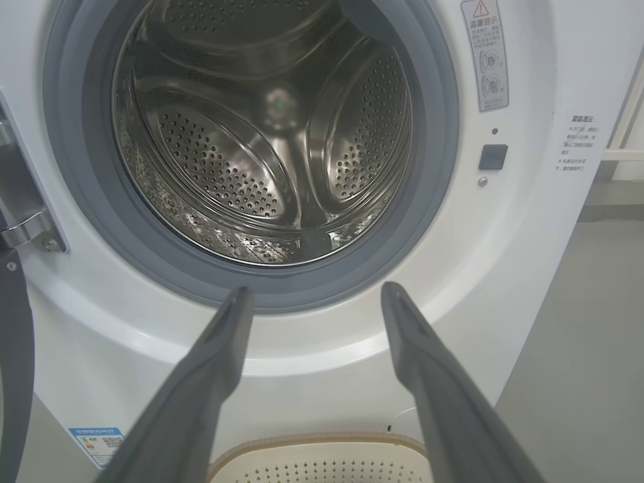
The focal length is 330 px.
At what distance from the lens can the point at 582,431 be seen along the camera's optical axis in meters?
0.499

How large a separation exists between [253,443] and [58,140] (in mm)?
355

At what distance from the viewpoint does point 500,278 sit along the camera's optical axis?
12.48 inches

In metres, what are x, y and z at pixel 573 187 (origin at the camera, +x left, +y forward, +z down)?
(-0.216, 0.271, -0.046)

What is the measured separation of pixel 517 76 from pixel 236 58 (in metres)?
0.392

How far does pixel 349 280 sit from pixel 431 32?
218 millimetres

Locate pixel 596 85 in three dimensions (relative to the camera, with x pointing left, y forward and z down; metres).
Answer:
(-0.203, 0.229, -0.115)

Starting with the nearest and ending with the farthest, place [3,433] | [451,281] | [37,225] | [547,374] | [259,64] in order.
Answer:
[3,433] → [37,225] → [451,281] → [259,64] → [547,374]

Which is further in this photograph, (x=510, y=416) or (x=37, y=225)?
(x=510, y=416)

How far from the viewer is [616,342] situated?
0.647m

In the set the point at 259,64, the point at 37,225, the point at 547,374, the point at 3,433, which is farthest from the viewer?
the point at 547,374

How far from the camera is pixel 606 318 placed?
0.705 metres

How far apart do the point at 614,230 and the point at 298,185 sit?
3.532 ft

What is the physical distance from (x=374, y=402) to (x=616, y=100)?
0.386 m

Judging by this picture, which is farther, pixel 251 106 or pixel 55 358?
pixel 251 106

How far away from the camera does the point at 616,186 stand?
3.968ft

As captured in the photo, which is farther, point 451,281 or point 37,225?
point 451,281

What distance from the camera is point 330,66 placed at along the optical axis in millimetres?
493

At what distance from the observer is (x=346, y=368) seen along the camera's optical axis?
1.206 ft

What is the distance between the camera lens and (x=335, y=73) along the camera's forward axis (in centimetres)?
50.0

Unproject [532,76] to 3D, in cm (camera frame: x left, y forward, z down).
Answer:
(-15.6, 23.3, -12.3)

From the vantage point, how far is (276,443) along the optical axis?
1.234 feet

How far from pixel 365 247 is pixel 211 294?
0.159 metres
